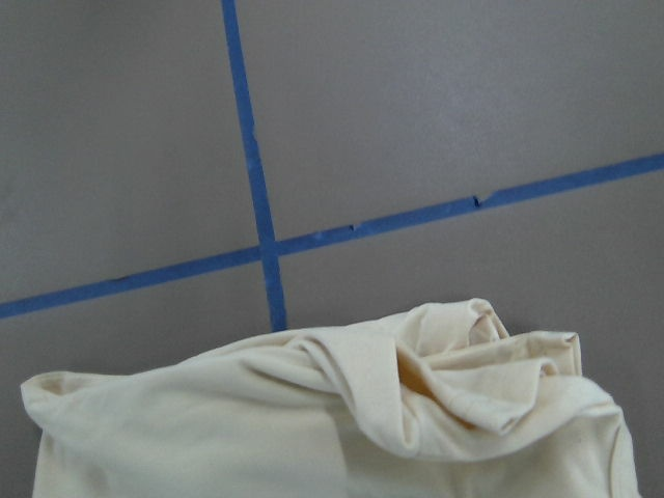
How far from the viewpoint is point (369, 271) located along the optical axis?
27.3cm

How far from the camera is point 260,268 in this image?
0.932 feet

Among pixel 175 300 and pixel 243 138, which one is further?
pixel 243 138

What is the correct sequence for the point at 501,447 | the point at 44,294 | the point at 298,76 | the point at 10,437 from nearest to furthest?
1. the point at 501,447
2. the point at 10,437
3. the point at 44,294
4. the point at 298,76

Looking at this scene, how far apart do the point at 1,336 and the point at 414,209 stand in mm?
263

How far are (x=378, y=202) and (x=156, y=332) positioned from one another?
0.496 ft

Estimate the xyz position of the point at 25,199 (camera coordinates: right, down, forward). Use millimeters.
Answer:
(-209, -32, 325)

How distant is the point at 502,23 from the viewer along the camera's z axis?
322mm

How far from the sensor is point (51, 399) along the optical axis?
0.261m

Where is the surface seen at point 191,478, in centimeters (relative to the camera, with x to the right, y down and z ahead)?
(-7.0, 11.3, 23.5)

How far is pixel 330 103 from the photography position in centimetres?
31.8

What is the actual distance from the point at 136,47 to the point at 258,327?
0.238 meters

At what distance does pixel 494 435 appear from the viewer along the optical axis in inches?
8.35

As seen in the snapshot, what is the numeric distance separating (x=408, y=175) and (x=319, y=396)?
5.56 inches

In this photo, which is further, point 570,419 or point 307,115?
point 307,115

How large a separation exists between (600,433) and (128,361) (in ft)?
0.809

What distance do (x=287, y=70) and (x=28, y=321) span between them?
23.2cm

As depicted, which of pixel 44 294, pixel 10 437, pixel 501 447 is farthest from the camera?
pixel 44 294

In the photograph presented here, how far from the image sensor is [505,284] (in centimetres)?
26.0

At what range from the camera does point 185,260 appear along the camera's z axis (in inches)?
11.52

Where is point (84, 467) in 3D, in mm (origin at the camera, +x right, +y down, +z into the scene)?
(-131, 116, 252)

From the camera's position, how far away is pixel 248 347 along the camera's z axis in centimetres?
24.9
